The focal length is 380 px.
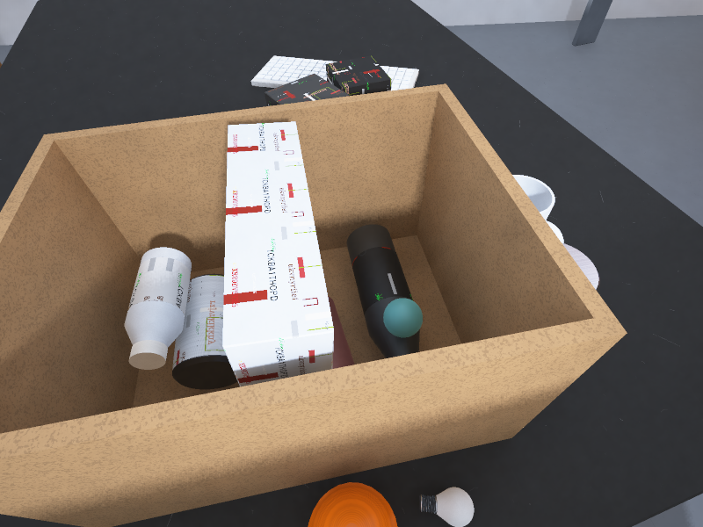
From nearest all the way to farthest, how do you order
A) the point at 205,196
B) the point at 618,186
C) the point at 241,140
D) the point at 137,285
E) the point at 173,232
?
1. the point at 241,140
2. the point at 137,285
3. the point at 205,196
4. the point at 173,232
5. the point at 618,186

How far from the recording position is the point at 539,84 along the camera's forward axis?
2060 millimetres

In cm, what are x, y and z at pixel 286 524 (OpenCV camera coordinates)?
(-6.0, 23.8, 34.8)

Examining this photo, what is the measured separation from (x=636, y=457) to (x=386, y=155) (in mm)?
400

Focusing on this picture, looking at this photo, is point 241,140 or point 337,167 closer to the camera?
point 241,140

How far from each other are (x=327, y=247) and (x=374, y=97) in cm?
22.1

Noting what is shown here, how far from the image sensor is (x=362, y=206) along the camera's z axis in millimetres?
498

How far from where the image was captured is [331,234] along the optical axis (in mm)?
526

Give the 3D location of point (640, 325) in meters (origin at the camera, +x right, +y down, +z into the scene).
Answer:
(0.349, 0.075, 0.463)

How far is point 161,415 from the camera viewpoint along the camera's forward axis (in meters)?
0.20

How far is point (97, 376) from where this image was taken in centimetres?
36.3

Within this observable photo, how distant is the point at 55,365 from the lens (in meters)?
0.31

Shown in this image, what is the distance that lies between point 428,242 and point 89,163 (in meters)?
0.40

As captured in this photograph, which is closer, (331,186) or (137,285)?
(137,285)

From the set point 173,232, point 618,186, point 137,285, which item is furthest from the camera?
point 618,186

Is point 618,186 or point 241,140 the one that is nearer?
point 241,140

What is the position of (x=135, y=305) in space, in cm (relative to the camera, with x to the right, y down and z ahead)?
(-20.4, 3.9, 36.1)

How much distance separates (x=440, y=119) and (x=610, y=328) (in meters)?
0.27

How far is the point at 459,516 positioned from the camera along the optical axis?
325 millimetres

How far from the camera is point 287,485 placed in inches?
14.07

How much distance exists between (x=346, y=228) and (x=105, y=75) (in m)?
0.82

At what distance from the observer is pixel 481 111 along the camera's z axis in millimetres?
772

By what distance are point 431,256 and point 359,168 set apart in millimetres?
154
